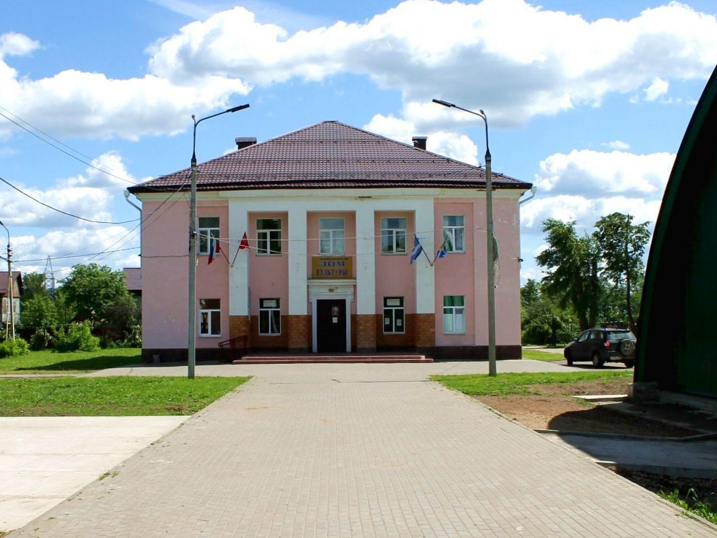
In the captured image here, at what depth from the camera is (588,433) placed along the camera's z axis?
534 inches

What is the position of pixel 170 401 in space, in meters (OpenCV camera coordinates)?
(-4.29, 3.02, 18.71)

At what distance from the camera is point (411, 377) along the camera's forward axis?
26.8m

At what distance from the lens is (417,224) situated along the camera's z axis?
37.9 metres

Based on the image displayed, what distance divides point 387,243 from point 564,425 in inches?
979

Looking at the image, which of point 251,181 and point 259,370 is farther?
point 251,181

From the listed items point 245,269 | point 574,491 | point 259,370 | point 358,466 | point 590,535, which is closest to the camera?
point 590,535

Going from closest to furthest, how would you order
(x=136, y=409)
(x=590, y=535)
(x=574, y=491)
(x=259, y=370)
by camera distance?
1. (x=590, y=535)
2. (x=574, y=491)
3. (x=136, y=409)
4. (x=259, y=370)

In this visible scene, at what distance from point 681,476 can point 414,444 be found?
365 centimetres

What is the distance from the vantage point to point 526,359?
128 feet

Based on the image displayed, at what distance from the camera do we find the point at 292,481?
30.9 ft

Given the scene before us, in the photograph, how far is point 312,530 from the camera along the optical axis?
23.6 feet

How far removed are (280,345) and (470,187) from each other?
11.5m

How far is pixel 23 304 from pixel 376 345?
42.8 metres

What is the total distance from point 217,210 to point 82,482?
29.9 m

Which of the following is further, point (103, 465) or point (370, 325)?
point (370, 325)

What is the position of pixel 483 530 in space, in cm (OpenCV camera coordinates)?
(109, 227, 721)

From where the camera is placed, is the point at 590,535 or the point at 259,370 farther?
the point at 259,370

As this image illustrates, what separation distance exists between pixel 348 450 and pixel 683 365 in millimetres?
9396

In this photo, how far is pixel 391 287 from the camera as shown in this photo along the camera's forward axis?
3884cm

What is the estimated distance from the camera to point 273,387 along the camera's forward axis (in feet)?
75.2

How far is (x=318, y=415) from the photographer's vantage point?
16.0 meters

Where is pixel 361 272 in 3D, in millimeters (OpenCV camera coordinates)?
(103, 187, 37898)
